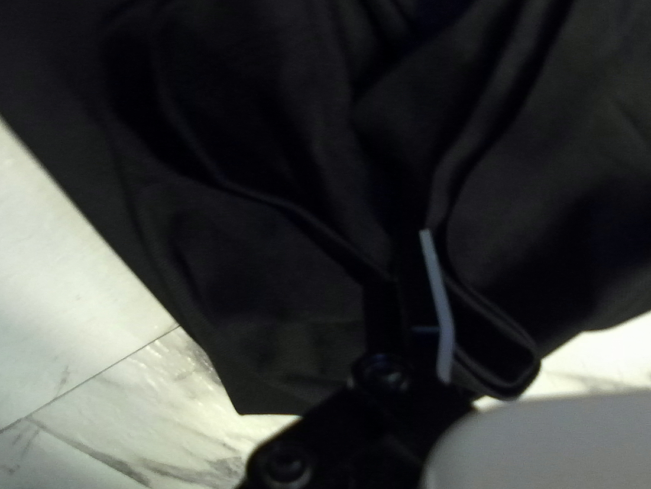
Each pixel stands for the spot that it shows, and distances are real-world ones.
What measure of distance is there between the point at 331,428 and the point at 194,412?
0.213 meters

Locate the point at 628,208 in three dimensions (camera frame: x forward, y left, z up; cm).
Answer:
(19.1, -9.0, 1.1)

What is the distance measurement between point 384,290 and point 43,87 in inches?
4.87

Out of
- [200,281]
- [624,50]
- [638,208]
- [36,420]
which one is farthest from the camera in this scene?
[36,420]

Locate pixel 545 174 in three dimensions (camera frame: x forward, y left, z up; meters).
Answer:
(0.189, -0.064, 0.020)

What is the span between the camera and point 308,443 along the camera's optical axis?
9.9cm

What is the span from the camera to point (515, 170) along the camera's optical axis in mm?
187

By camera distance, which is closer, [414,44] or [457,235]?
[414,44]

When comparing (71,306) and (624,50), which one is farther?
(71,306)

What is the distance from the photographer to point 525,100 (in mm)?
176

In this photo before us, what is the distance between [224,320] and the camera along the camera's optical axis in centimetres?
22.9

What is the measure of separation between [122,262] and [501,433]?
0.186 meters

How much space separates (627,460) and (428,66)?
127 millimetres

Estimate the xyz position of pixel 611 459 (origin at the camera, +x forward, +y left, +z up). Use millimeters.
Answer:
(73, -33, -24)

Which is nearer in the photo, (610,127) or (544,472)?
(544,472)

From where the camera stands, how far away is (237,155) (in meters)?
0.199

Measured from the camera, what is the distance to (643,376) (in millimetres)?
285

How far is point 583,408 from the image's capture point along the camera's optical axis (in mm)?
79

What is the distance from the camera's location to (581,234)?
0.197 metres

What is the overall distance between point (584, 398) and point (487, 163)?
0.114 metres

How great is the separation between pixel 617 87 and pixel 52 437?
285mm

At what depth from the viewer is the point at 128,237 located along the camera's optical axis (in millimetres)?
228

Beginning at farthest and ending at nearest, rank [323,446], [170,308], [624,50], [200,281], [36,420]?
[36,420]
[170,308]
[200,281]
[624,50]
[323,446]
